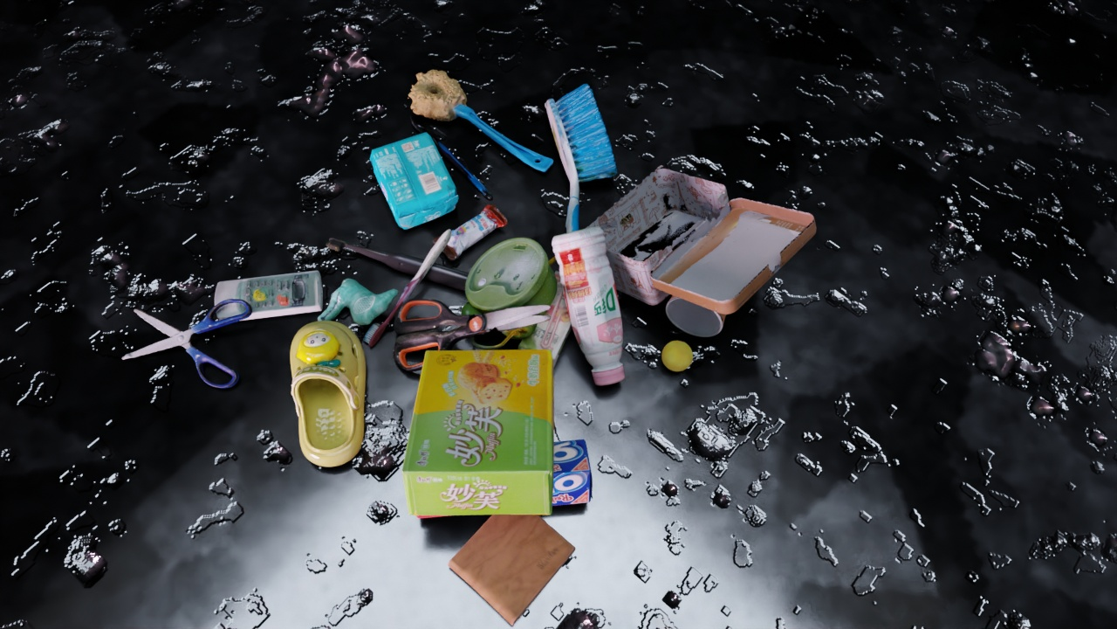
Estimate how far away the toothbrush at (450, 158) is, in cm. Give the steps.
Edge pixels: (412, 118), (492, 199)
True size parallel to the image plane ≈ 16.8 cm
Apparent size = √((492 − 412)² + (199 − 118)²) = 114 px
Focal length ≈ 800 px
Distance = focal length × true size ÷ apparent size = 800 × 16.8 ÷ 114 = 117.9 cm
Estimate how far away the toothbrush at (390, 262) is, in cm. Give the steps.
Edge pixels: (328, 240), (465, 282)
True size parallel to the image plane ≈ 19.5 cm
Apparent size = √((465 − 328)² + (282 − 240)²) = 143 px
Distance = focal length × true size ÷ apparent size = 800 × 19.5 ÷ 143 = 109.1 cm
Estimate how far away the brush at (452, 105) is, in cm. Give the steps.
Edge pixels: (408, 94), (553, 161)
True size parallel to the image plane ≈ 24.0 cm
Apparent size = √((553 − 408)² + (161 − 94)²) = 160 px
Distance = focal length × true size ÷ apparent size = 800 × 24.0 ÷ 160 = 120.0 cm
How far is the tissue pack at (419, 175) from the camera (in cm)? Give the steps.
Edge pixels: (396, 141), (433, 220)
True size parallel to the image plane ≈ 12.3 cm
Apparent size = √((433 − 396)² + (220 − 141)²) = 87 px
Distance = focal length × true size ÷ apparent size = 800 × 12.3 ÷ 87 = 113.1 cm
